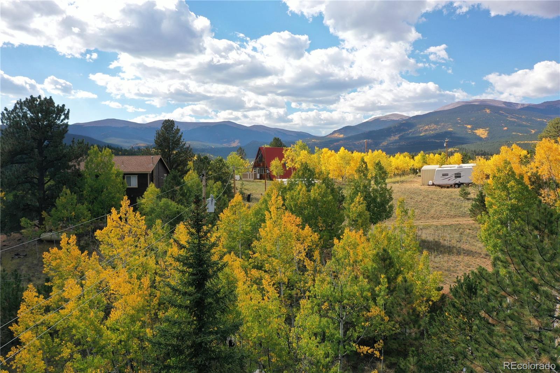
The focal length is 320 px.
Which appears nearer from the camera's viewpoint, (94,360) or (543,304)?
(543,304)

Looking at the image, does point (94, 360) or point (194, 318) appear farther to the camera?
point (94, 360)

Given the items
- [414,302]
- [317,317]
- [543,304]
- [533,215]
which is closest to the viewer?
[543,304]

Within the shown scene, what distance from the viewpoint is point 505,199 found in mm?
25844

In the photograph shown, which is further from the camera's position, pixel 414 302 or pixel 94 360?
pixel 414 302

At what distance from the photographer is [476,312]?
14.6 meters

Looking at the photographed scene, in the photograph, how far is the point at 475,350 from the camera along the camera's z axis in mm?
11422

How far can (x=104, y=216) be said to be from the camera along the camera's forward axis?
33312mm

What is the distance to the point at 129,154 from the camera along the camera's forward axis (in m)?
75.1

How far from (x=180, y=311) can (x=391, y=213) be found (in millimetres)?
28045

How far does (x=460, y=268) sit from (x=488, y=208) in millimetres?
9113

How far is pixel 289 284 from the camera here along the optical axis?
2683 centimetres

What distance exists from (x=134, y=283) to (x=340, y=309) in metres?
11.6

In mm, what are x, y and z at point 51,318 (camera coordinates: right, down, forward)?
(-11495, 6640, 15906)

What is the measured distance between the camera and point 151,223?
31.1 meters

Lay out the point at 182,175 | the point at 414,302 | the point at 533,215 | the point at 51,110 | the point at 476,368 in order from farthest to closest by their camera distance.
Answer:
1. the point at 182,175
2. the point at 51,110
3. the point at 414,302
4. the point at 533,215
5. the point at 476,368

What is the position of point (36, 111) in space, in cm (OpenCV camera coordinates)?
(-2411, -739, 3130)

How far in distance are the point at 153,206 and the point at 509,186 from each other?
31245mm

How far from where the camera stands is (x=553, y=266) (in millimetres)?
9508

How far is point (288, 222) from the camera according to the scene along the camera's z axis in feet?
83.4

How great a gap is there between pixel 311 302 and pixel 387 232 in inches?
335

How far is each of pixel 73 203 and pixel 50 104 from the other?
426 inches

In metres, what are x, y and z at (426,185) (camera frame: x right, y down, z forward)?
(30.79, -0.11, 66.69)
